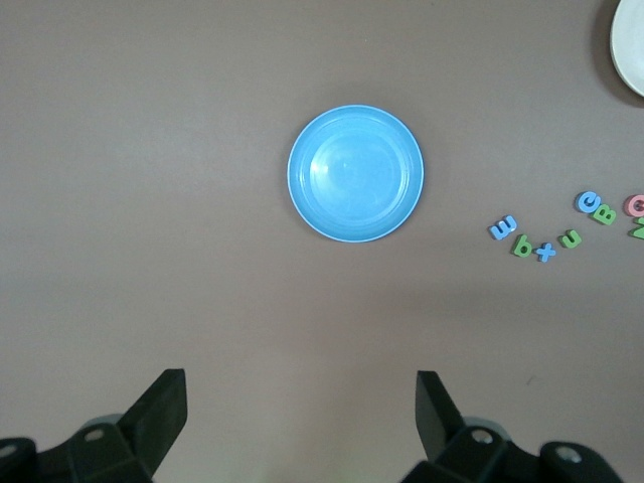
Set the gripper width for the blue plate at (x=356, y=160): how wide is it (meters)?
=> 0.198 meters.
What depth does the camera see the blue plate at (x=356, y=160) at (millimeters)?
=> 587 millimeters.
